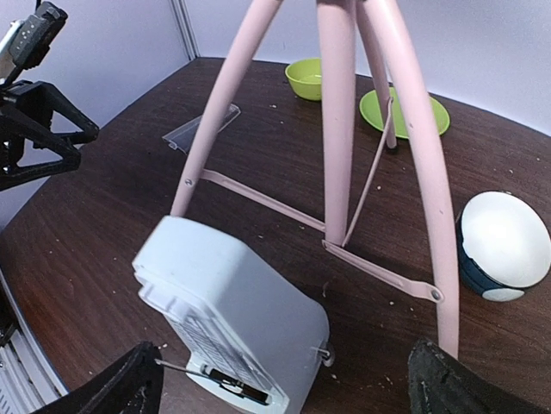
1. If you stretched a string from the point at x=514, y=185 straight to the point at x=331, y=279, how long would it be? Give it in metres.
I'd say 0.309 m.
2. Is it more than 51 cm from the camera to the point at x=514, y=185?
no
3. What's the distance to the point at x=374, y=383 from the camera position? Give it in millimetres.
About 217 mm from the camera.
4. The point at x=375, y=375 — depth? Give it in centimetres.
Estimated at 22.2 cm.
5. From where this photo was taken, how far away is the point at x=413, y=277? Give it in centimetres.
I'd say 27.6 cm.
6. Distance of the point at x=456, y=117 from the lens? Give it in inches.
About 17.1 in.
